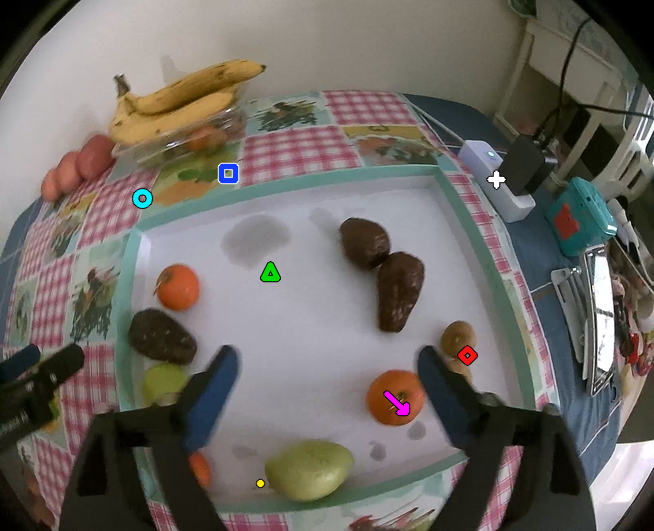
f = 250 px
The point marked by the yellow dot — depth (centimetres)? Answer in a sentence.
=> From the look of it, the point marked by the yellow dot is 12.7 cm from the camera.
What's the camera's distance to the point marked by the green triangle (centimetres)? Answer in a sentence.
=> The depth at the point marked by the green triangle is 18.8 cm.
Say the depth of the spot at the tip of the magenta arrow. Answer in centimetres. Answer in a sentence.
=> Looking through the camera, the spot at the tip of the magenta arrow is about 12.4 cm away.
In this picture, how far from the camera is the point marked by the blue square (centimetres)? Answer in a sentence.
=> Along the camera's viewing axis, the point marked by the blue square is 23.5 cm out.
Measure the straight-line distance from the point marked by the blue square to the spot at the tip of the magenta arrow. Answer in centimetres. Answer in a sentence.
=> The real-world distance between the point marked by the blue square and the spot at the tip of the magenta arrow is approximately 26.5 cm.
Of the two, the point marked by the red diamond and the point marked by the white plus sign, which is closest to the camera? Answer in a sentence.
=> The point marked by the red diamond and the point marked by the white plus sign differ in depth, and the closer of them is the point marked by the red diamond.
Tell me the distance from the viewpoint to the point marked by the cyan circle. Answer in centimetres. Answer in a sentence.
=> The point marked by the cyan circle has a depth from the camera of 22.6 cm.
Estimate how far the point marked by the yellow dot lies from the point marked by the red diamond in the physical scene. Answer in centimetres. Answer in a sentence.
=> The segment joining the point marked by the red diamond and the point marked by the yellow dot has a length of 17.8 cm.
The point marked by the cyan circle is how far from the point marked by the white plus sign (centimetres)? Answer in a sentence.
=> The segment joining the point marked by the white plus sign and the point marked by the cyan circle has a length of 41.1 cm.
